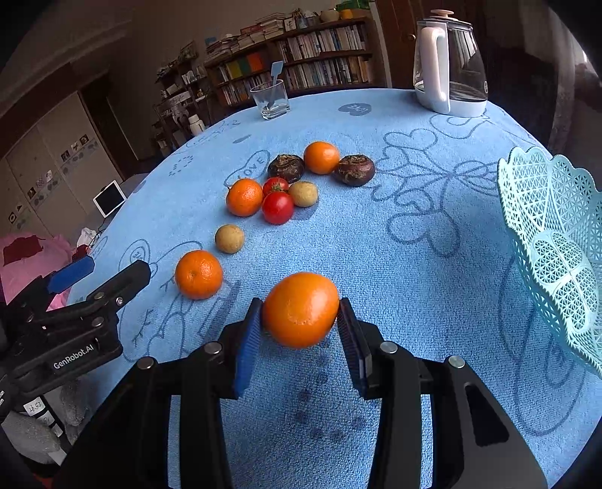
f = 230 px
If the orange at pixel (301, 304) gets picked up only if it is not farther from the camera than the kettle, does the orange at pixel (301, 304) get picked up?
Yes.
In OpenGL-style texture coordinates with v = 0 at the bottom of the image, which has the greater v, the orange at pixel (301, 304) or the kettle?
The kettle.
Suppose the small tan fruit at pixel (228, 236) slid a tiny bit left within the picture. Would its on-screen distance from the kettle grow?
Yes.
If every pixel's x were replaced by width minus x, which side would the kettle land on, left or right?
Left.
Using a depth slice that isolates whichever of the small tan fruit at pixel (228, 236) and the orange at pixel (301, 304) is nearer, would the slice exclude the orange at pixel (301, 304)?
No.
